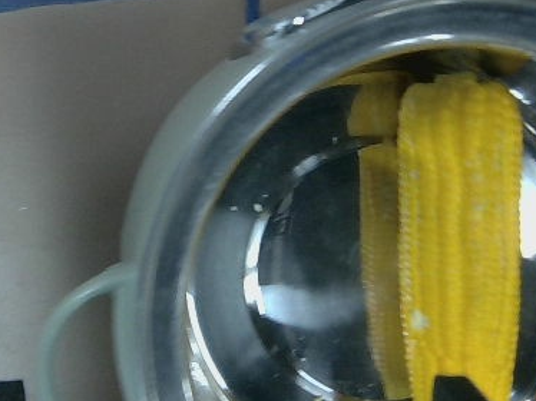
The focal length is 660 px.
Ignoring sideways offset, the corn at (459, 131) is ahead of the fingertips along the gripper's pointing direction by 0.11 m.
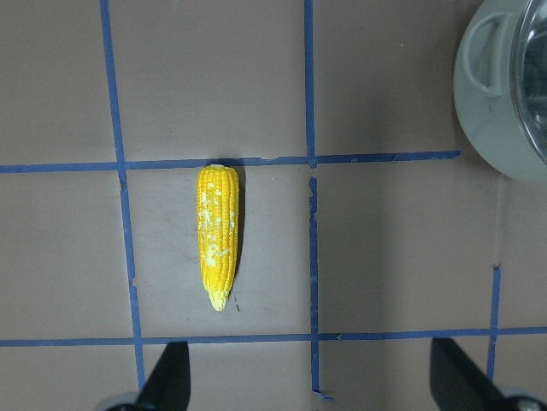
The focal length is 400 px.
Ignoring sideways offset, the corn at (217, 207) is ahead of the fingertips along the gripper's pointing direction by 0.30 m.
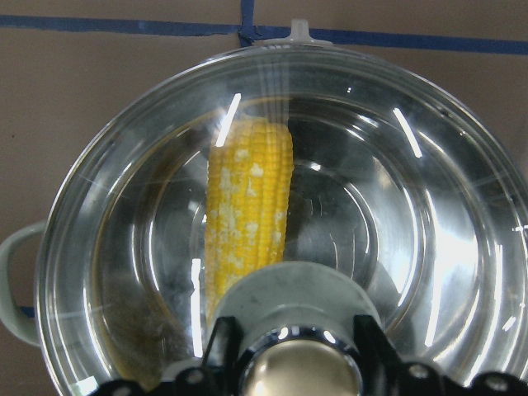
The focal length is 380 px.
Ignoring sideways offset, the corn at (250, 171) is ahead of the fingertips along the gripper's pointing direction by 0.06 m.
